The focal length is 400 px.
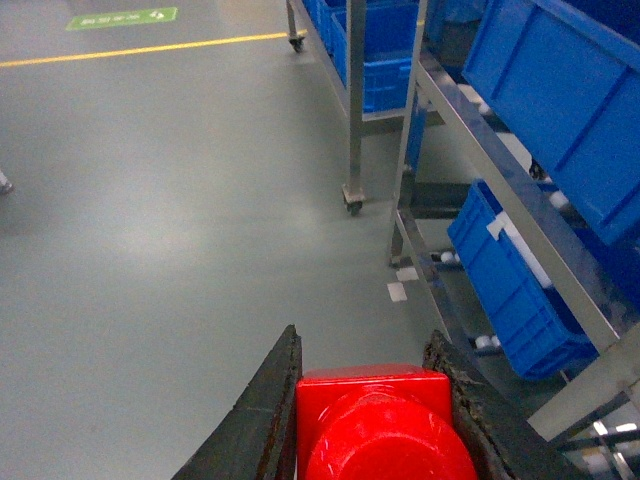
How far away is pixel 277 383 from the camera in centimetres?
7.7

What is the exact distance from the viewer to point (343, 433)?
0.213 feet

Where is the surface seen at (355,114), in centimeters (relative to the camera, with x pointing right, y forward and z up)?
(8.5, 116.7, 39.3)

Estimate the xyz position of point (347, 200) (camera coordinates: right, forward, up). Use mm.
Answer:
(74, 1399, 168)

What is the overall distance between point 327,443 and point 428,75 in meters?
0.812

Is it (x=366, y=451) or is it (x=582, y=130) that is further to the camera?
(x=582, y=130)

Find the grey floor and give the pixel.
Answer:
(181, 230)

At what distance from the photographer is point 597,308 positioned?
0.422 meters

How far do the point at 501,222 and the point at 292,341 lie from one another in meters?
0.824

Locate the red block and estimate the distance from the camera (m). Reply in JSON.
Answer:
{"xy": [380, 421], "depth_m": 0.065}

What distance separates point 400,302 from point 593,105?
83.2 centimetres

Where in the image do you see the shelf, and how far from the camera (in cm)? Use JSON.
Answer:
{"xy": [520, 210], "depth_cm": 53.1}

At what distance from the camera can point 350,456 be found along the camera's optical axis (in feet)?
0.206

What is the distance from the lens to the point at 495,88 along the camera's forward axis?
2.127 feet

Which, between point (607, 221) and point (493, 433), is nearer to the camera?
point (493, 433)

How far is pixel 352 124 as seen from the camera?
1.195 meters

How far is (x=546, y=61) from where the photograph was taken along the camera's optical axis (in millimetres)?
543

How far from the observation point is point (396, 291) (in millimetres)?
1253

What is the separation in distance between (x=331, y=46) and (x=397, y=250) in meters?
0.823

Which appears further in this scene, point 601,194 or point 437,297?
point 437,297
